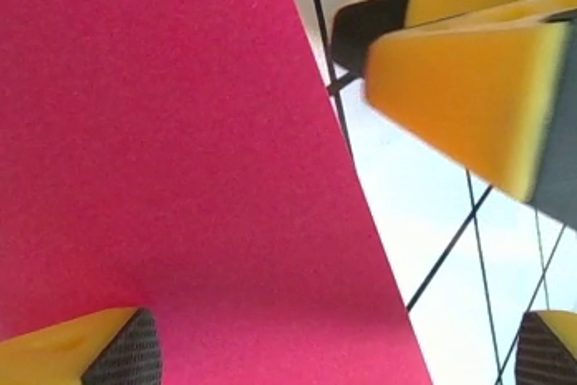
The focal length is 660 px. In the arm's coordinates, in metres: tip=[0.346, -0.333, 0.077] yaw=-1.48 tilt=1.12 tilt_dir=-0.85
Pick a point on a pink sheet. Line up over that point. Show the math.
Pink sheet: pixel (53, 29)
Spot straight below the gripper: (260, 326)
Offset right in the image ≈ -0.025 m
Offset up in the image ≈ 0.044 m
Image right, in the arm's axes = (cos(yaw), sin(yaw)) = (cos(-1.48), sin(-1.48)) = (0.091, -0.996)
Image up, in the arm's axes = (-sin(yaw), cos(yaw)) = (0.996, 0.091)
Move = offset right · image right + offset up · image up = -0.025 · (0.091, -0.996) + 0.044 · (0.996, 0.091) = (0.042, 0.029) m
New position = tip + move = (0.346, -0.333) + (0.042, 0.029) = (0.388, -0.304) m
Distance to move = √(0.042² + 0.029²) = 0.051 m
Lined up before moving (within 0.02 m)? 0.051 ≥ 0.02, so no
